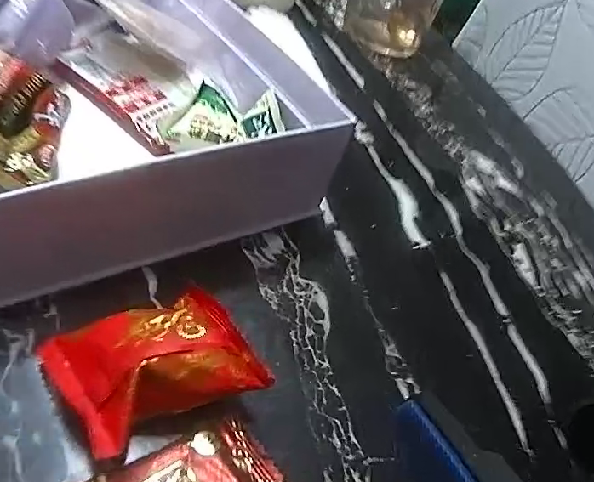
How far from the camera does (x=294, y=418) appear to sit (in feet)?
0.63

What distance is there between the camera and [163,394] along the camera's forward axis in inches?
6.20

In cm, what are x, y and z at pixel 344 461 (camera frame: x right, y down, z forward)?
(2.1, 8.3, 18.7)

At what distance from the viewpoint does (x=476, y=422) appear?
0.22 m

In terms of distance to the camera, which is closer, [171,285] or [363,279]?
[171,285]

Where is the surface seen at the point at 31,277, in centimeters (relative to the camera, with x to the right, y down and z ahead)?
(-9.9, 1.4, 17.8)

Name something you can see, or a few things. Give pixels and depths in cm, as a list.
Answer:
- black marble table (433, 263): 27.4 cm
- open lavender box (93, 229): 18.0 cm
- bright red packet (152, 369): 15.4 cm
- purple ball (16, 20): 22.4 cm

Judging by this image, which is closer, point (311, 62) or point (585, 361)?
point (585, 361)

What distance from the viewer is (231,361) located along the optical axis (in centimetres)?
17.0

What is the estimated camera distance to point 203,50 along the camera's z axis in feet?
1.03

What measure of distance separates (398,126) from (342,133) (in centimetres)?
13.8

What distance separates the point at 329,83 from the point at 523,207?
0.535 feet

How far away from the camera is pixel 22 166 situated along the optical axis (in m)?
0.20

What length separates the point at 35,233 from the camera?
163 mm

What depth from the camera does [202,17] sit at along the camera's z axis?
12.02 inches

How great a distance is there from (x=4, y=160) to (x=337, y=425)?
0.17 meters

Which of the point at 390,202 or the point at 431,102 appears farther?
the point at 431,102

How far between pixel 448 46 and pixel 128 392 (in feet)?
1.56
